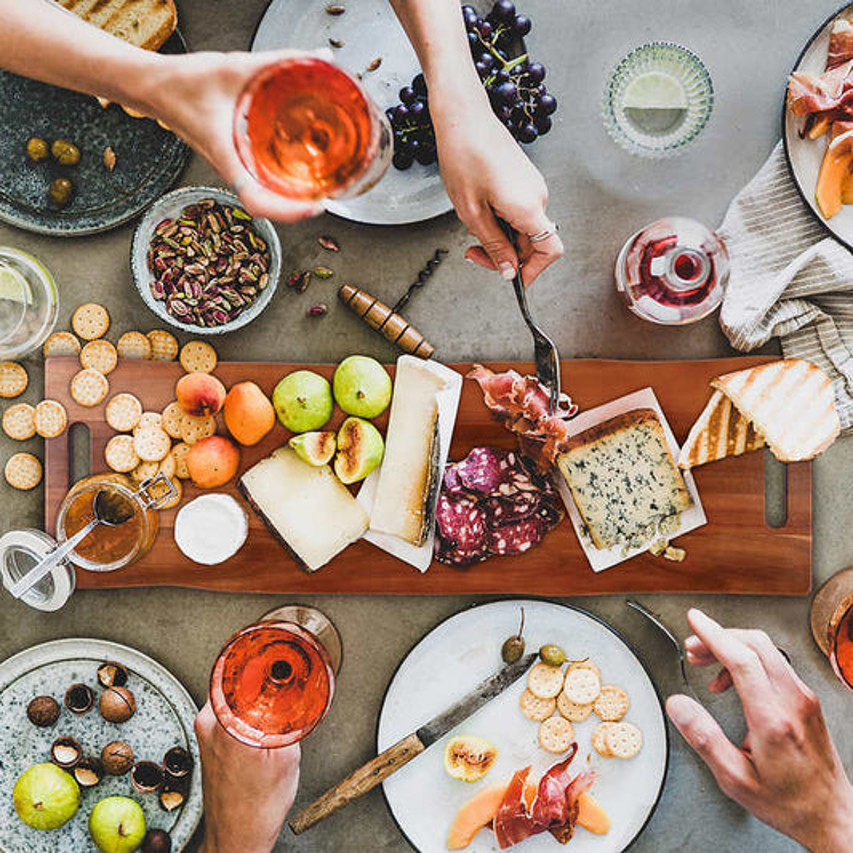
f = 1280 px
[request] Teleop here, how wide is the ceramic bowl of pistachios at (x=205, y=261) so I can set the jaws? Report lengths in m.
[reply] approximately 0.127 meters
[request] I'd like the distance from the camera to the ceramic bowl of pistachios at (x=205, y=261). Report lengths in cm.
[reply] approximately 107.4 centimeters
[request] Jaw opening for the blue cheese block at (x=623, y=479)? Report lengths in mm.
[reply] approximately 110 millimeters
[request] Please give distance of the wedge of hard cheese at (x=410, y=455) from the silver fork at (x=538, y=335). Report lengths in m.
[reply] approximately 0.150 meters
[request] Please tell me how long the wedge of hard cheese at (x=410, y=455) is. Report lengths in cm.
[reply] approximately 15.3 centimeters
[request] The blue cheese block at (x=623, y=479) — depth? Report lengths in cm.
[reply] approximately 109.5 centimeters
